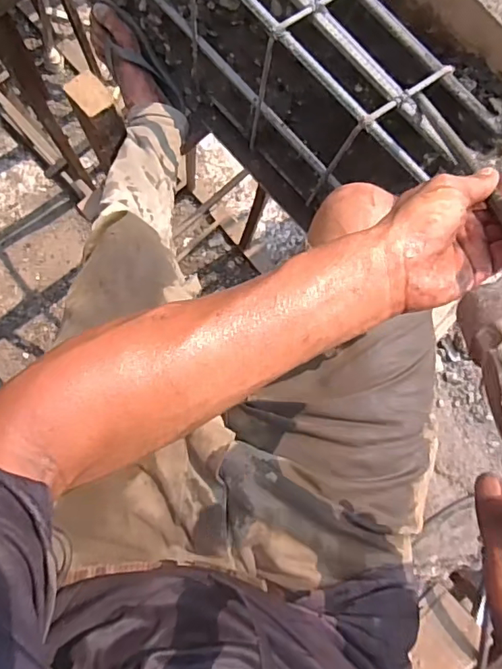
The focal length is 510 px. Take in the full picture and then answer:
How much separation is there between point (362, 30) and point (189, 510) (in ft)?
2.08

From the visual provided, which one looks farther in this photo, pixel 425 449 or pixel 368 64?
pixel 368 64

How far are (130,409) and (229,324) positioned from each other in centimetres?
7.2

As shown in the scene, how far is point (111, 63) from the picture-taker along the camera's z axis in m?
0.85

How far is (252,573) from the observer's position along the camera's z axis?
1.350 feet

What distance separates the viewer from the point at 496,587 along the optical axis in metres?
0.30

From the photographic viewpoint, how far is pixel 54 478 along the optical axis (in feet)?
0.91

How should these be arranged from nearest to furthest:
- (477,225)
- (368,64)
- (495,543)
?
1. (495,543)
2. (477,225)
3. (368,64)

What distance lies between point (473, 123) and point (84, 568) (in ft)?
2.09

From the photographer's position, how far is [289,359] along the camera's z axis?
314 mm

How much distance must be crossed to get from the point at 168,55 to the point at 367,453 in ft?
2.53

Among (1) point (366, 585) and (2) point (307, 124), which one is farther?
(2) point (307, 124)

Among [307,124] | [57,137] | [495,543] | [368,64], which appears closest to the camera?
[495,543]

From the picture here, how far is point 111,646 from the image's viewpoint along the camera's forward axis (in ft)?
1.09

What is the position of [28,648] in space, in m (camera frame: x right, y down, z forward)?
(-0.082, 0.113, 0.198)

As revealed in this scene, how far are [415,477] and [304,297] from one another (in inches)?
8.77

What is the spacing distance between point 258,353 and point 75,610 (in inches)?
8.41

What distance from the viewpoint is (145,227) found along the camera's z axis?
58.2 cm

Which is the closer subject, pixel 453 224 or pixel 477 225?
pixel 453 224

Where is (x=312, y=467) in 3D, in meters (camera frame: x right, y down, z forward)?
(0.048, 0.105, 0.432)

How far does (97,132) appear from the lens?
740 mm

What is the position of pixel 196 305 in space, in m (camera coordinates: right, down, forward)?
(-0.033, -0.018, 0.303)

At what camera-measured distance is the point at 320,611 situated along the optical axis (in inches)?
15.16
